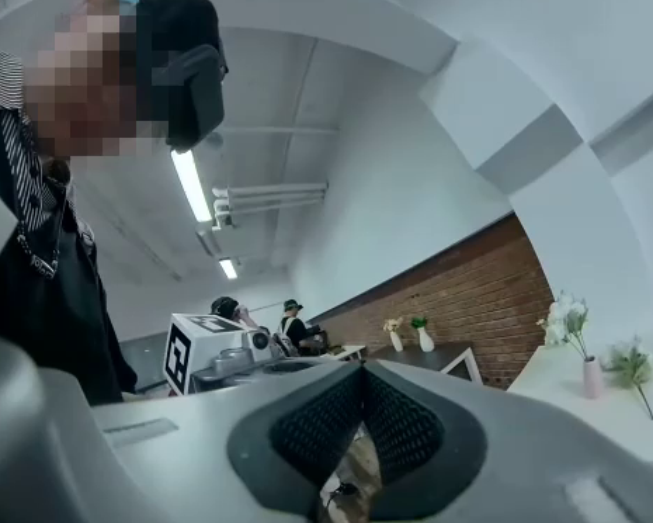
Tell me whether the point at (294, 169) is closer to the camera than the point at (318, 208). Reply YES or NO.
YES
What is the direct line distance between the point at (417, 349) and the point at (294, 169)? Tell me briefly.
Approximately 2.32 m.
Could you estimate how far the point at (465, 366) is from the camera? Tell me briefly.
About 1.19 m.
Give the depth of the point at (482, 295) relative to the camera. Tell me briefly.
Estimated at 1.06 m.
